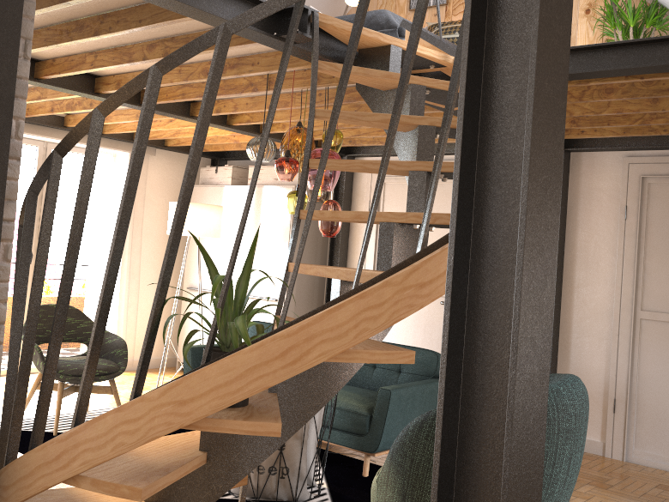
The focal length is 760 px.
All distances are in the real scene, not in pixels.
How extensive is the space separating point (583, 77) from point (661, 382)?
286 centimetres

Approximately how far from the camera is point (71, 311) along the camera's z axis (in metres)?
5.99

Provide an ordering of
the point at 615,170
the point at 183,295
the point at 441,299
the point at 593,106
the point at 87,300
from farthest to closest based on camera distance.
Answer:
the point at 183,295 → the point at 87,300 → the point at 441,299 → the point at 615,170 → the point at 593,106

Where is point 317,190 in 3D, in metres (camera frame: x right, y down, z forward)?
(-0.05, -0.19, 2.30)

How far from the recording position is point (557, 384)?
3013 mm

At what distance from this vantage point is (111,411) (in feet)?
7.53

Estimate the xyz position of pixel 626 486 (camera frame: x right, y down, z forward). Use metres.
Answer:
(1.93, 1.55, 5.11)

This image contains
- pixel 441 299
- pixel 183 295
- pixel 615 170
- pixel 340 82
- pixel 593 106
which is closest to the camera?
pixel 340 82

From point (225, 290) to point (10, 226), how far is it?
0.90 metres

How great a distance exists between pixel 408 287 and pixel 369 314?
0.15m

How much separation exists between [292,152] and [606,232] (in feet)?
9.06

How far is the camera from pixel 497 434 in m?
1.28

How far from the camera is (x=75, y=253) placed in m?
2.50

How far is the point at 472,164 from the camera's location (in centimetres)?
131

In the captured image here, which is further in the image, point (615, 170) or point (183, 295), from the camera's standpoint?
point (183, 295)

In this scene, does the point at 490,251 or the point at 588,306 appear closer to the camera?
the point at 490,251

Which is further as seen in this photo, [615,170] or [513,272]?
[615,170]

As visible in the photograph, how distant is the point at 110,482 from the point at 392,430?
2.72 meters

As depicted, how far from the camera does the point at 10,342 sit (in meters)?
2.83

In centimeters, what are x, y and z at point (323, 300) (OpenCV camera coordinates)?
(-11, 50, 772)

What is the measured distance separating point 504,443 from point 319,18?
2616mm

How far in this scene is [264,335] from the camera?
2.28 metres

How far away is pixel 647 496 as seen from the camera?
16.1 ft
